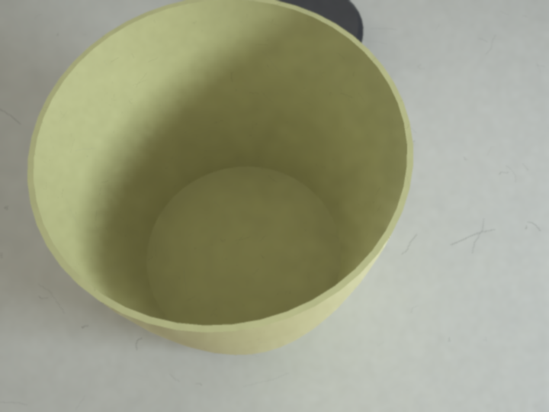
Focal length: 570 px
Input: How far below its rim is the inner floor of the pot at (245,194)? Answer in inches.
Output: 5.3
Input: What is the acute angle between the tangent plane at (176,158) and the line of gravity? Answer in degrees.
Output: 9
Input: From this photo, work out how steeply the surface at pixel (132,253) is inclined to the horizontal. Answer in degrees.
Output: 80
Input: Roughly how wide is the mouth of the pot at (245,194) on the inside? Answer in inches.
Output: 6.1
